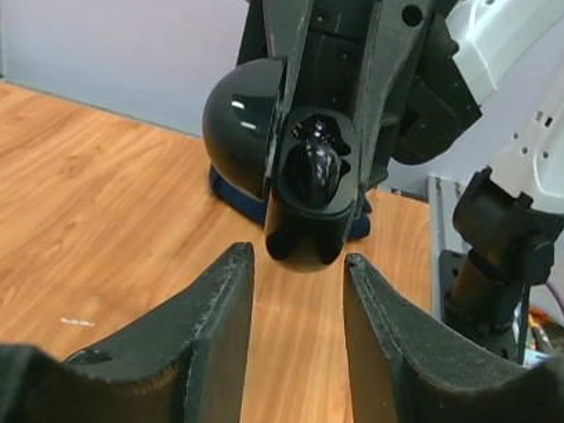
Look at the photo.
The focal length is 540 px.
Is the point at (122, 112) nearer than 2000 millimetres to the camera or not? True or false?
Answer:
True.
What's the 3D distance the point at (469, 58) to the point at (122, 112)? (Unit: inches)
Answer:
26.7 inches.
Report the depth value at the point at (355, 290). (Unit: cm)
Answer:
11.2 centimetres.
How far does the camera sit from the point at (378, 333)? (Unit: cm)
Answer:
8.8 centimetres.
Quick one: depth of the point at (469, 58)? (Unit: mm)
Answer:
319 millimetres.
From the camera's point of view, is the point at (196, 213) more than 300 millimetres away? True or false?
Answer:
True.
